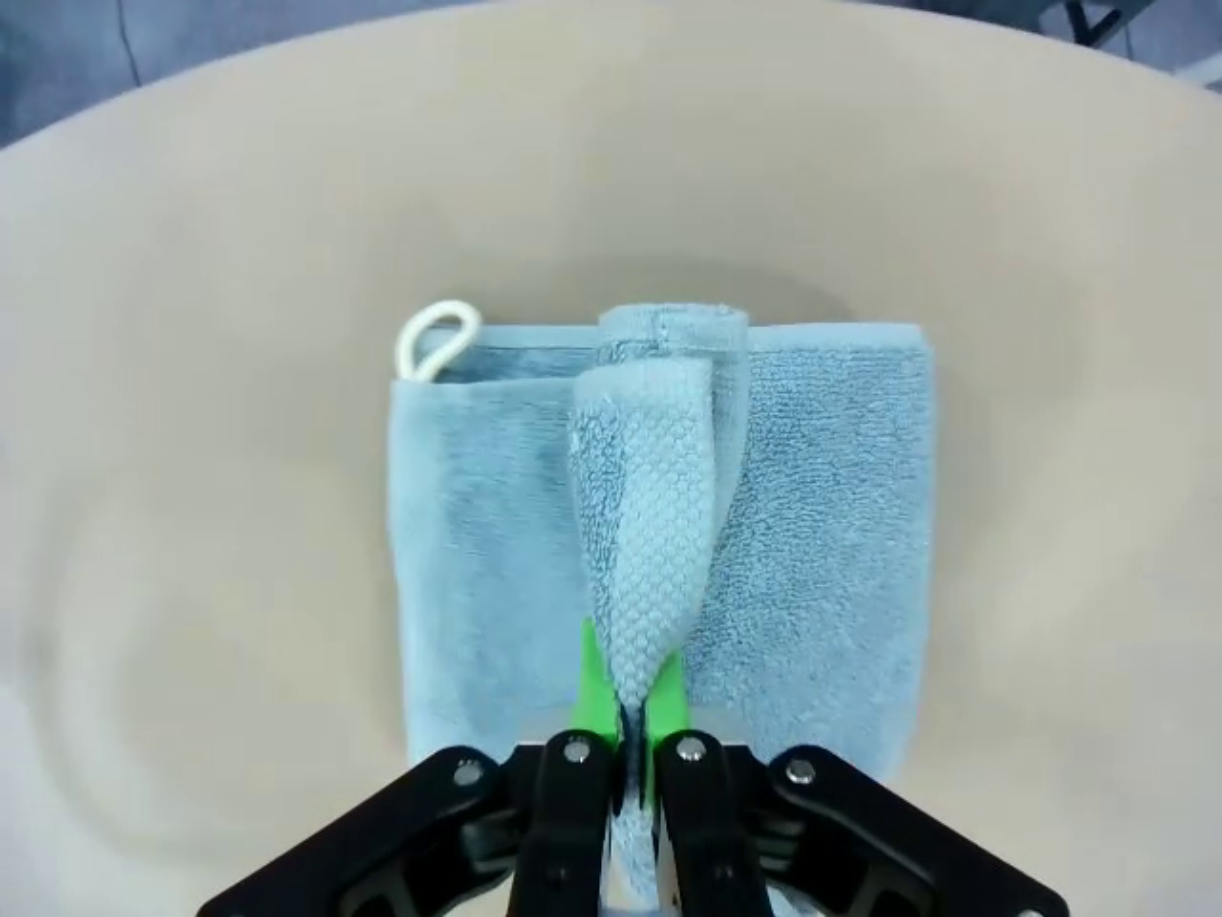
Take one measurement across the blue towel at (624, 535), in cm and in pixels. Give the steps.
True size ≈ 18.0 cm
Edge pixels: (391, 528), (929, 546)
Size in pixels = sqrt((929 - 391)^2 + (546 - 528)^2) = 538 px
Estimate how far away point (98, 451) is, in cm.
23.4
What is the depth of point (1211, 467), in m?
0.231
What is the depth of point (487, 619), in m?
0.223
